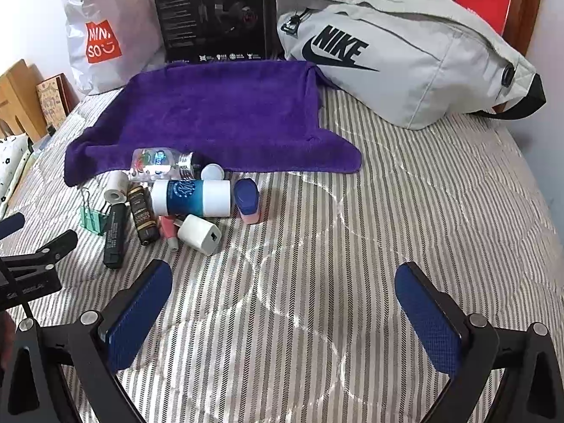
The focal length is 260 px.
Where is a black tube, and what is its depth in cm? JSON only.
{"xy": [115, 234], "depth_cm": 23.1}
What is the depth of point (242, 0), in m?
0.36
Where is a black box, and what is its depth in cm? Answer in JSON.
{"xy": [212, 4], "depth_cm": 36.9}
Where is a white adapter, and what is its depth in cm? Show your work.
Position in the image: (200, 234)
Endpoints: (179, 223), (219, 245)
Span in the image = sqrt((219 - 179)^2 + (245 - 223)^2) = 46 px
True span: about 4.1 cm
Distance from the camera = focal length * true span / span in the image = 260 * 4.1 / 46 = 23.2 cm
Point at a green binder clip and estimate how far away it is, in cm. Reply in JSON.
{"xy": [92, 219], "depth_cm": 24.2}
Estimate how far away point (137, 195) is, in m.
0.26
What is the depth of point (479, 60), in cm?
21.9
